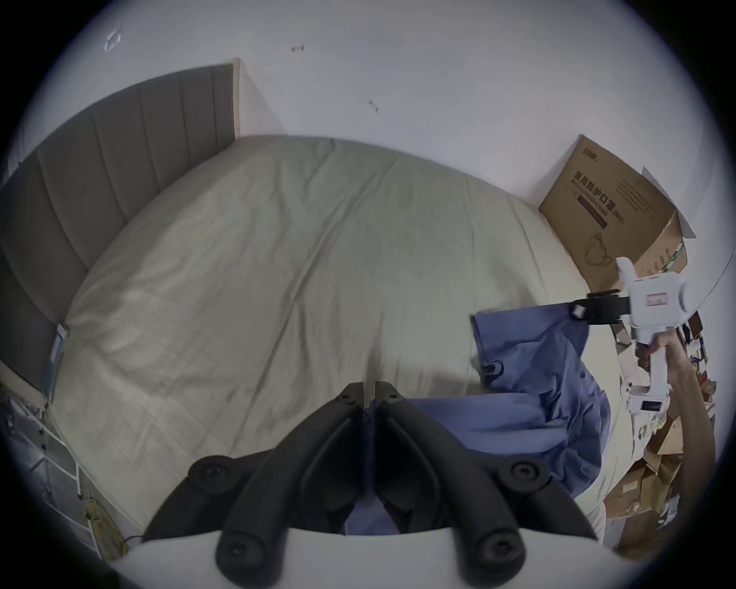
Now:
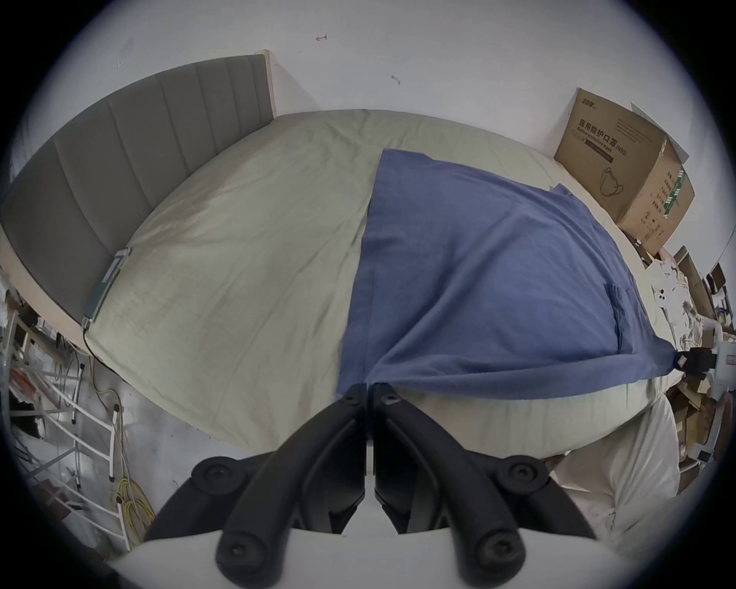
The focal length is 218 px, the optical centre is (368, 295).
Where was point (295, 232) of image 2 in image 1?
[188, 389]
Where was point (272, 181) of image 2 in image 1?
[180, 280]
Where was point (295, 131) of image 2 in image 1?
[239, 173]
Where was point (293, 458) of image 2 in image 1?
on the gripper
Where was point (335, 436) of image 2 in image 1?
on the gripper
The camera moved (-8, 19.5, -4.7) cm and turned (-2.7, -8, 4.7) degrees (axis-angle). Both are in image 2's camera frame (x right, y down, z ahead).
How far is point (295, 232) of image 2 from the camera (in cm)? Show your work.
Same point in image 1: (188, 389)
Lens distortion: too large to triangulate
Depth by eye ≈ 25.8 cm
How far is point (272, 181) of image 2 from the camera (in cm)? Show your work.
Same point in image 1: (180, 280)
Lens distortion: too large to triangulate
Depth by eye ≈ 34.1 cm
